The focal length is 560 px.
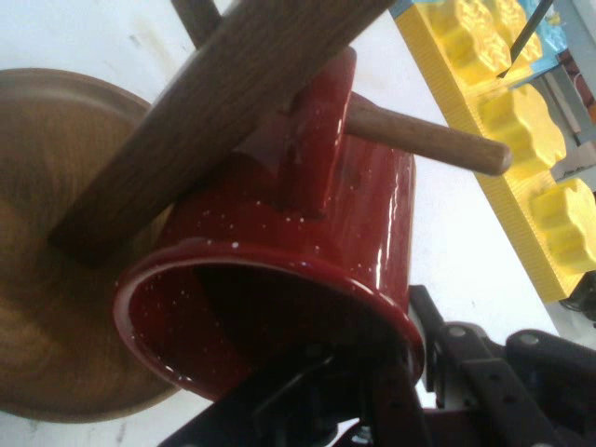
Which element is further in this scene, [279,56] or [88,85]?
[88,85]

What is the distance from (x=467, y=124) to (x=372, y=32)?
345mm

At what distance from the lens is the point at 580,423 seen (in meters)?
0.131

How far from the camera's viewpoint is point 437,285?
1.353 feet

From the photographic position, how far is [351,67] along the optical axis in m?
0.152

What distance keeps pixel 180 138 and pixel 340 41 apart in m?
0.057

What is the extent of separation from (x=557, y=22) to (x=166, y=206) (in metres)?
1.131

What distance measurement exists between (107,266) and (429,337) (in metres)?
0.143

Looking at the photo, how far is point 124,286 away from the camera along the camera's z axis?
15.1cm

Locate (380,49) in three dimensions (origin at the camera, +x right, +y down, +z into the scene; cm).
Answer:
(6.9, -14.7, 48.0)

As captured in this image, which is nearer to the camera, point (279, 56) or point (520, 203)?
point (279, 56)

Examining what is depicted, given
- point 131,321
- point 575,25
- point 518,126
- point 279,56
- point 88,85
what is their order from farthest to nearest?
1. point 575,25
2. point 518,126
3. point 88,85
4. point 131,321
5. point 279,56

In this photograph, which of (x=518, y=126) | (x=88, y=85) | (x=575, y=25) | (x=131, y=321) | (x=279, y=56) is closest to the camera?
(x=279, y=56)

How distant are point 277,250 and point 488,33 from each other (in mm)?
792

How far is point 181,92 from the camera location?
152mm

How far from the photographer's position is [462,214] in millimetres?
473

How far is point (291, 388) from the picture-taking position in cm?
12.4

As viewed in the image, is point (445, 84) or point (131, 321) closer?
point (131, 321)

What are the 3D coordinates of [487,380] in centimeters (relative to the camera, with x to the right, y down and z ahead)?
(3.8, 3.2, 11.4)

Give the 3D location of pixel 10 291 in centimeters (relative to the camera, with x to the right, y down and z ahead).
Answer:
(-10.7, 2.5, 21.0)

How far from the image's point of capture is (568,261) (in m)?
0.786

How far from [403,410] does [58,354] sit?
155 mm

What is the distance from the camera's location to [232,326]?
0.671 feet
